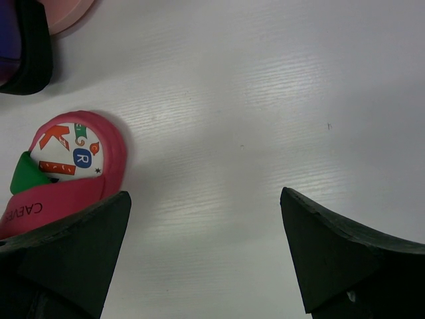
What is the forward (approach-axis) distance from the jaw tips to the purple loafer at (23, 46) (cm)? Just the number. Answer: 14.8
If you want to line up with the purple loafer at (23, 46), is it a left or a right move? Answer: left
